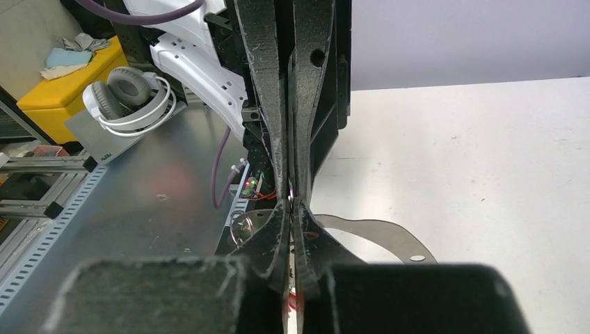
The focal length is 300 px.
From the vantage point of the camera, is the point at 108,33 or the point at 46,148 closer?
the point at 46,148

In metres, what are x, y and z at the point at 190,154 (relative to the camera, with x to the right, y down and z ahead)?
(-0.227, -0.033, 0.647)

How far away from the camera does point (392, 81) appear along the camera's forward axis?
2.330 ft

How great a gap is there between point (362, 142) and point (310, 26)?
42.8cm

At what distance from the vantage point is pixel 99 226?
1.839ft

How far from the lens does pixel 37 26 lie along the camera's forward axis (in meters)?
2.12

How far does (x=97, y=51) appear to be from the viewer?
233.0cm

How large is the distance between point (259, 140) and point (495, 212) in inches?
13.95

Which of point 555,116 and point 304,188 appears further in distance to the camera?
point 555,116

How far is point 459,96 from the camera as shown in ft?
1.97

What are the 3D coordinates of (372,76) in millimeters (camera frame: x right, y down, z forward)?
(183, -220, 712)

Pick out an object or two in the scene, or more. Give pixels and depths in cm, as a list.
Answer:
- yellow box (69, 76): 213.4 cm

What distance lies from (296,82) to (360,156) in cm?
40.2

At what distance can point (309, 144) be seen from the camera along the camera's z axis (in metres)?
0.16

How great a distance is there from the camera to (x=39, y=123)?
2.09 metres

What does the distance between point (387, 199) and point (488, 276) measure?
462 mm

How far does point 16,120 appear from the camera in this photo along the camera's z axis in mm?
2128

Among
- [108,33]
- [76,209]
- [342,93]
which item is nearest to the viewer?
[342,93]
